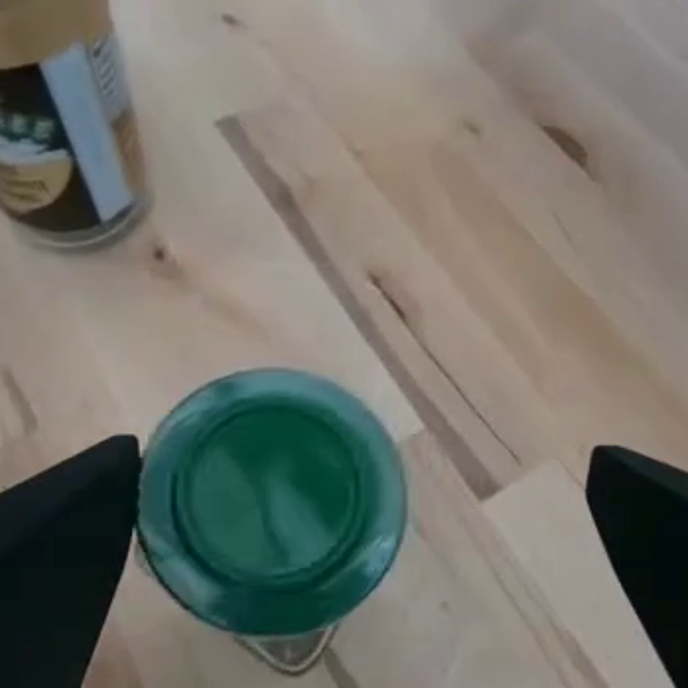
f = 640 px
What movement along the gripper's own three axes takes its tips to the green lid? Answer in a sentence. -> That's 0.016 m to the left, 0.002 m down and 0.007 m back.
